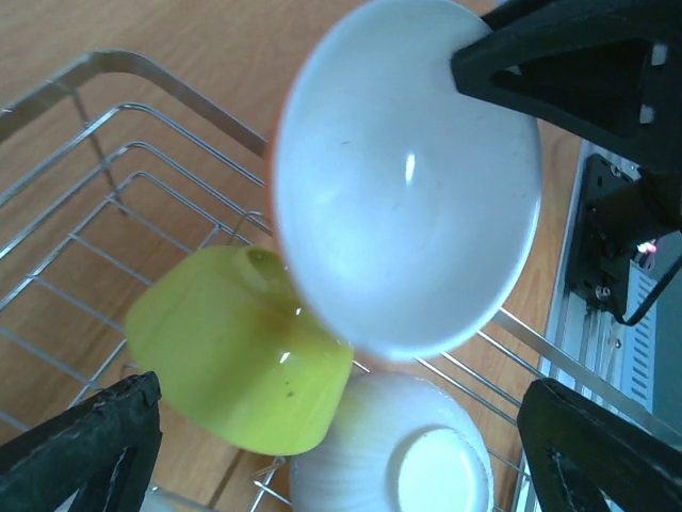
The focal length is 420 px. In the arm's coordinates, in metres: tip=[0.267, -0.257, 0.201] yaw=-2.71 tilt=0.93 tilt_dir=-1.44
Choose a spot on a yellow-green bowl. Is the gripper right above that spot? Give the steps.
Yellow-green bowl: at (245, 363)
Going straight down, the gripper lands at: (268, 416)
Error right in the picture ≈ -0.011 m
Error up in the picture ≈ 0.018 m
Picture right, in the arm's axes = (cos(yaw), sin(yaw)) = (cos(-2.71), sin(-2.71)) = (-0.908, -0.418)
Picture up, in the arm's axes = (-sin(yaw), cos(yaw)) = (0.418, -0.908)
Move = error right × picture right + error up × picture up = -0.011 × (-0.908, -0.418) + 0.018 × (0.418, -0.908) = (0.018, -0.012) m
Goal = tip + move = (0.267, -0.257) + (0.018, -0.012) = (0.285, -0.269) m
Distance to move = √(0.018² + (-0.012)²) = 0.022 m
Lined up (within 0.02 m)? 0.022 ≥ 0.02, so no
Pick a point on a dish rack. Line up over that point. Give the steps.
Dish rack: at (71, 292)
Going straight down, the gripper lands at: (268, 416)
Error right in the picture ≈ -0.103 m
Error up in the picture ≈ 0.071 m
Picture right, in the arm's axes = (cos(yaw), sin(yaw)) = (cos(-2.71), sin(-2.71)) = (-0.908, -0.418)
Picture up, in the arm's axes = (-sin(yaw), cos(yaw)) = (0.418, -0.908)
Move = error right × picture right + error up × picture up = -0.103 × (-0.908, -0.418) + 0.071 × (0.418, -0.908) = (0.123, -0.021) m
Goal = tip + move = (0.267, -0.257) + (0.123, -0.021) = (0.390, -0.278) m
Distance to move = √(0.123² + (-0.021)²) = 0.125 m
Lined up before moving (within 0.02 m)? 0.125 ≥ 0.02, so no
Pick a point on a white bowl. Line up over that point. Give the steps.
White bowl: at (406, 180)
Going straight down, the gripper lands at: (268, 416)
Error right in the picture ≈ 0.045 m
Error up in the picture ≈ 0.095 m
Picture right, in the arm's axes = (cos(yaw), sin(yaw)) = (cos(-2.71), sin(-2.71)) = (-0.908, -0.418)
Picture up, in the arm's axes = (-sin(yaw), cos(yaw)) = (0.418, -0.908)
Move = error right × picture right + error up × picture up = 0.045 × (-0.908, -0.418) + 0.095 × (0.418, -0.908) = (-0.001, -0.105) m
Goal = tip + move = (0.267, -0.257) + (-0.001, -0.105) = (0.266, -0.362) m
Distance to move = √((-0.001)² + (-0.105)²) = 0.105 m
Lined up before moving (within 0.02 m)? 0.105 ≥ 0.02, so no
